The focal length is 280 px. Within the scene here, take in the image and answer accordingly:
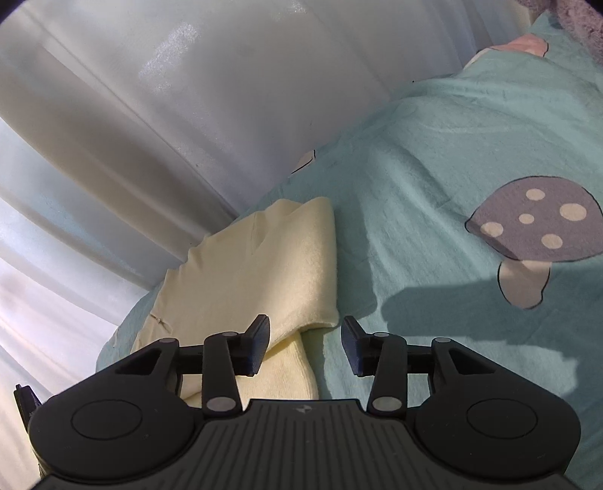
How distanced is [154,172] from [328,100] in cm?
31.2

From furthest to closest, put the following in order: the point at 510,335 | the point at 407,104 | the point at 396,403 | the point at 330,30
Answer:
the point at 330,30
the point at 407,104
the point at 510,335
the point at 396,403

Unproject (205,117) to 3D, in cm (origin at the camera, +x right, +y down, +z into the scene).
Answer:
(-15.5, -21.9, 38.4)

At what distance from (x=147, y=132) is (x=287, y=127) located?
23.2 centimetres

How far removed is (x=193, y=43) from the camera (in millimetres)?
295

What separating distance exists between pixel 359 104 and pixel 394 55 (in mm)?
108

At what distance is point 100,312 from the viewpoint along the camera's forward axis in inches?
23.84

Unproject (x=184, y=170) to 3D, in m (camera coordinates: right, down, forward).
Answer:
(-0.206, -0.148, 0.437)

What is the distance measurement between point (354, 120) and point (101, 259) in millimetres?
575

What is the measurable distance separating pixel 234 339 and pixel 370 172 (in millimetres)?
220

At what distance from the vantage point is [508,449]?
0.034 meters

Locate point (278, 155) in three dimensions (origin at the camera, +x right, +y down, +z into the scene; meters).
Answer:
(-0.043, -0.173, 0.456)

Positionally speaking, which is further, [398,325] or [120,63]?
[120,63]

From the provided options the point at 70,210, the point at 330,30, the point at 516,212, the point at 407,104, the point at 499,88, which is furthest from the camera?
the point at 70,210

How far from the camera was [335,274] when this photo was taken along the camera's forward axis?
21.4cm

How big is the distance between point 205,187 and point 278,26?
0.979 feet

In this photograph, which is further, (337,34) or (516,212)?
(337,34)

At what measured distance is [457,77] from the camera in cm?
23.1

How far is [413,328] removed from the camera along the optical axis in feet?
0.520

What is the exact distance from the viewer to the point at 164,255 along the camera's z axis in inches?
20.45

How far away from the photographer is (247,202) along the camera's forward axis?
0.504m

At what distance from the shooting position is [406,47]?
33.6cm

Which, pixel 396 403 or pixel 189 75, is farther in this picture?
pixel 189 75
